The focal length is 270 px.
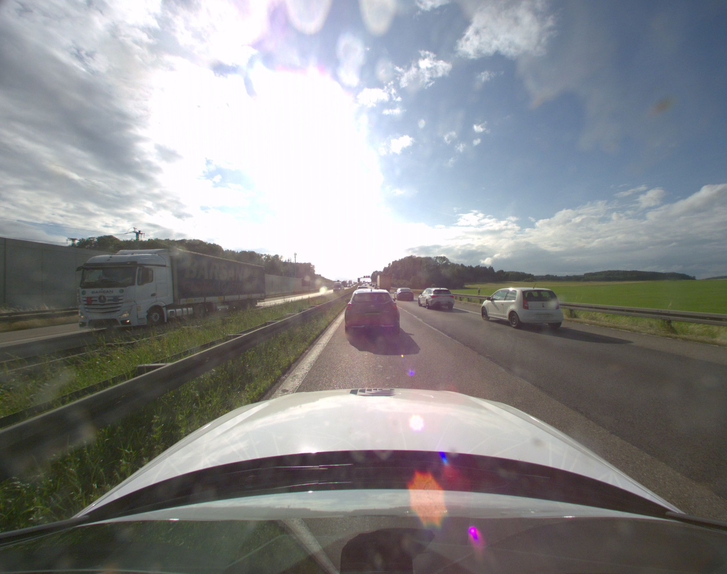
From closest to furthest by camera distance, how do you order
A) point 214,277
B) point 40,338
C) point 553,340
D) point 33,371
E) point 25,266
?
point 33,371
point 553,340
point 40,338
point 214,277
point 25,266

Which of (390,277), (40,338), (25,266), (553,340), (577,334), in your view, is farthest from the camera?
(390,277)

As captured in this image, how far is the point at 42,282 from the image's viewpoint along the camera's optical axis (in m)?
21.0

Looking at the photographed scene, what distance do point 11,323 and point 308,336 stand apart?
1834 centimetres

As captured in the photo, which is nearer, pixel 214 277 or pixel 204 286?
pixel 204 286

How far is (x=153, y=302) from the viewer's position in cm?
1362

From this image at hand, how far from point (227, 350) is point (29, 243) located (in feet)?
93.0

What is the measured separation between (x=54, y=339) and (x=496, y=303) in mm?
17533

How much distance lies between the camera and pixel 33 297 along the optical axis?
20.4 m

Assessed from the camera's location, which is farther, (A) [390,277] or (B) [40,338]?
(A) [390,277]

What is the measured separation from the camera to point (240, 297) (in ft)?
73.7

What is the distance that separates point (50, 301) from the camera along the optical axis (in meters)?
21.5

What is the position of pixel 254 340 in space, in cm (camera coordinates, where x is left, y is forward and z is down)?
(214, 511, 103)

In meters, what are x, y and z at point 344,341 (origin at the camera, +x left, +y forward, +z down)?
(0.69, 7.70, 1.56)

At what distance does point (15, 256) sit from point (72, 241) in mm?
50172

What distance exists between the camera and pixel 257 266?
26.5 meters

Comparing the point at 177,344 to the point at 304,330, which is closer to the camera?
the point at 177,344

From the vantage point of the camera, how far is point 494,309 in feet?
37.2

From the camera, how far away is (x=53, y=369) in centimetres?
360

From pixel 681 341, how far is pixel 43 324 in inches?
1111

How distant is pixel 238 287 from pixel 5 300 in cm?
1493

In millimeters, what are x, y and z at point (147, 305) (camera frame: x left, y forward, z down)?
(11058, 13603, 976)

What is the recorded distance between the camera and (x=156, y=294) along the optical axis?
13.6 meters
